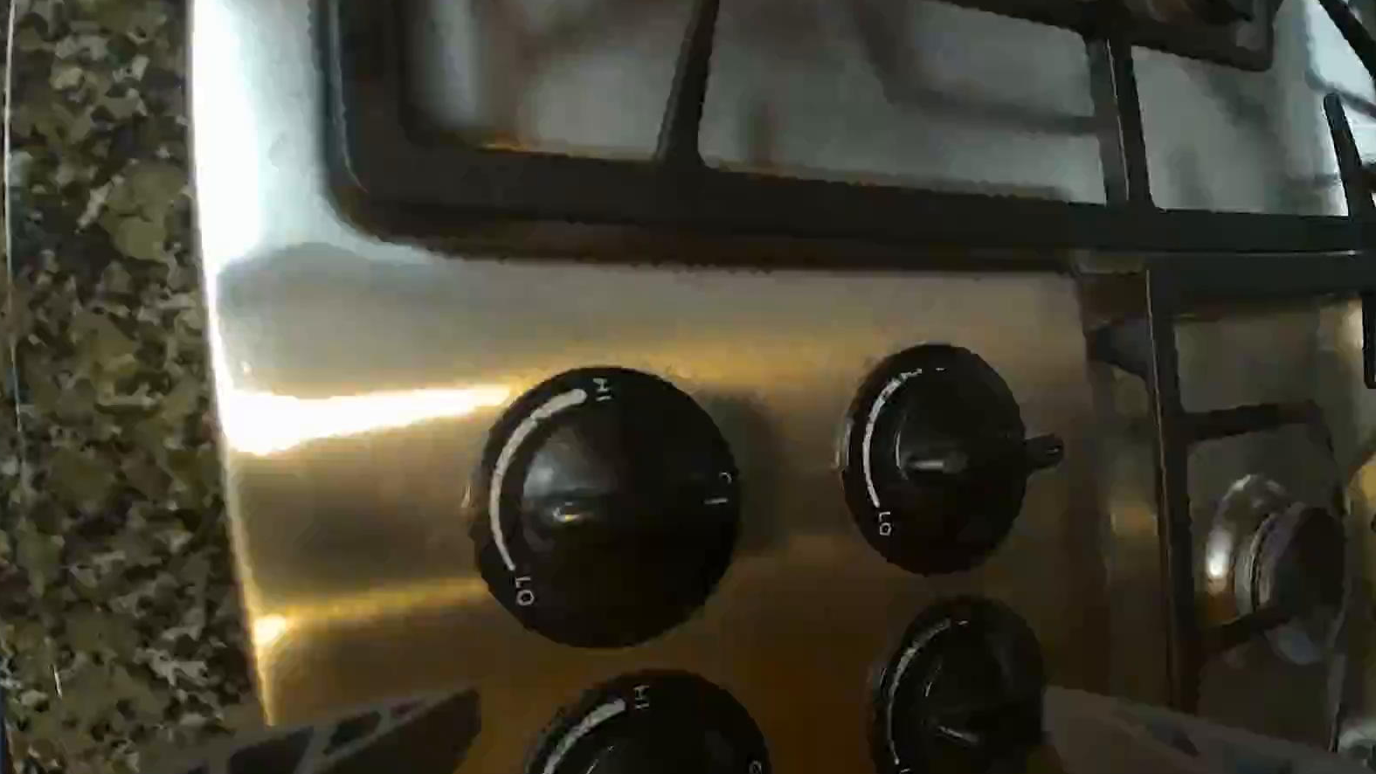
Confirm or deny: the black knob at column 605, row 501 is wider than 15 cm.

No.

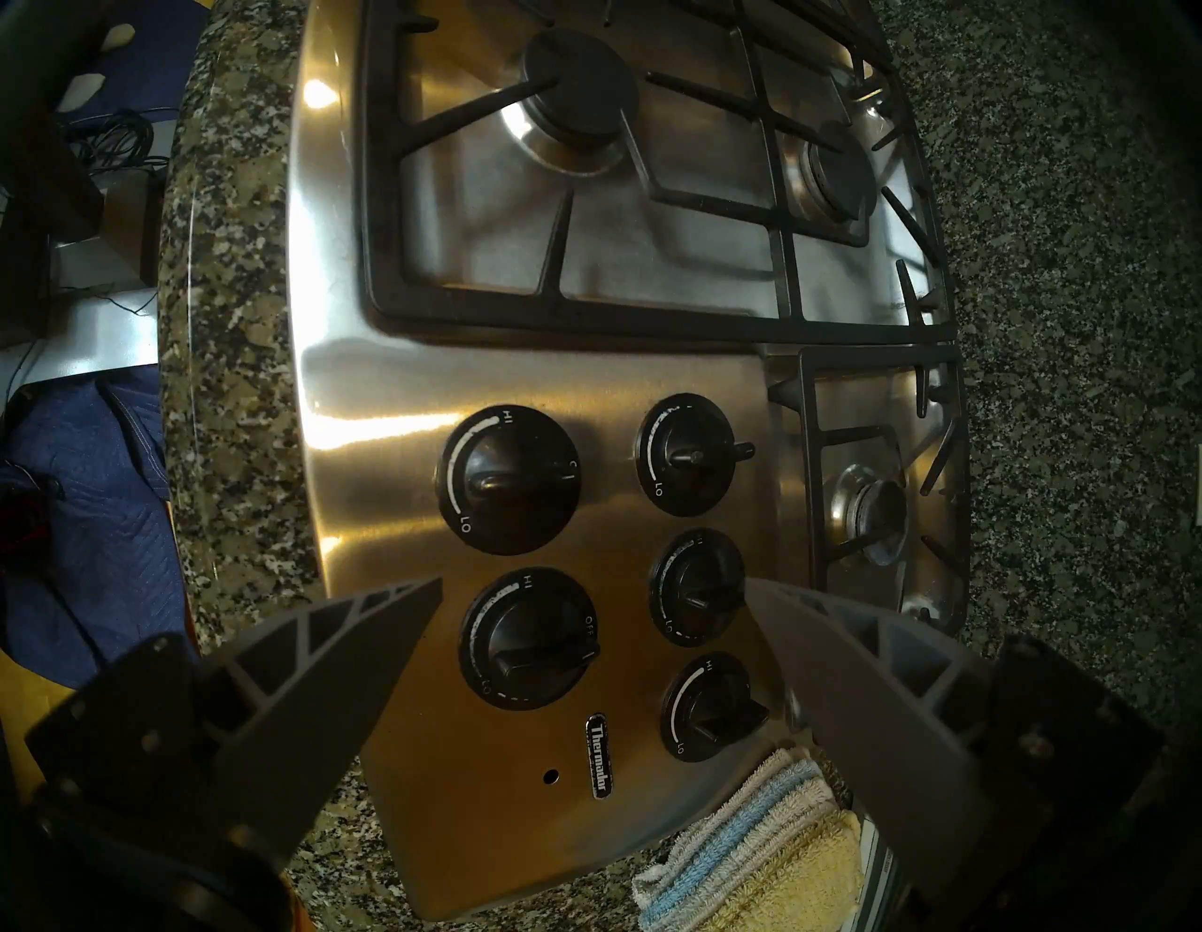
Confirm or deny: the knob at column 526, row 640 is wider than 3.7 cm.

Yes.

